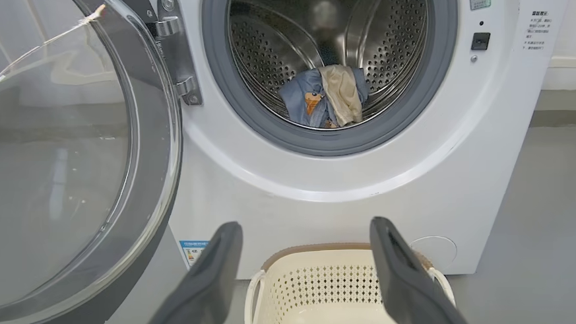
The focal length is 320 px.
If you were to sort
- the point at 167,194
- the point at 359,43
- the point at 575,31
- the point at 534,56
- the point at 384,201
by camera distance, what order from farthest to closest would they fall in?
the point at 575,31, the point at 359,43, the point at 384,201, the point at 534,56, the point at 167,194

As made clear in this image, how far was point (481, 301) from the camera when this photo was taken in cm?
54.9

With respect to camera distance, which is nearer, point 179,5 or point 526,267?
point 179,5

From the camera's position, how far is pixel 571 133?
106.2 cm

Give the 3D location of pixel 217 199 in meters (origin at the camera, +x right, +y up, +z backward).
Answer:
(-0.110, -0.061, -0.522)

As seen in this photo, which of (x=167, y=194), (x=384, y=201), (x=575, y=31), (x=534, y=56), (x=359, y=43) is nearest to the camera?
(x=167, y=194)

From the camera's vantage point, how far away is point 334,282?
0.557m

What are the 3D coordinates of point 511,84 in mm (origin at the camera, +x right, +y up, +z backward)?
(288, 101, -394)

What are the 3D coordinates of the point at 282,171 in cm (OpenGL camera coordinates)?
(-0.9, -1.7, -51.0)

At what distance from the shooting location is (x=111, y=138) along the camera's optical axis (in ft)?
1.127

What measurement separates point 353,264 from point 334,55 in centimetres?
45.5

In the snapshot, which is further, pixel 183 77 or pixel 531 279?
pixel 531 279

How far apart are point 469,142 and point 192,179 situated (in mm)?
409

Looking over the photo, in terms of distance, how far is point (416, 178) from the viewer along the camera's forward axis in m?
0.476

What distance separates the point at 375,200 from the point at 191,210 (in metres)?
0.295

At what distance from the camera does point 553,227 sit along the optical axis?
0.689 metres

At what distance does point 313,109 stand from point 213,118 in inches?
6.93

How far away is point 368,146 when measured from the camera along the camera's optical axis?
476 mm

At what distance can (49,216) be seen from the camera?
30.0 cm

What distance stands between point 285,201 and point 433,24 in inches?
12.73

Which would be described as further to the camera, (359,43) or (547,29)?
(359,43)

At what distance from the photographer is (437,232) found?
0.531m

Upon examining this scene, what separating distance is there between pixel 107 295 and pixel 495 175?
1.731 feet
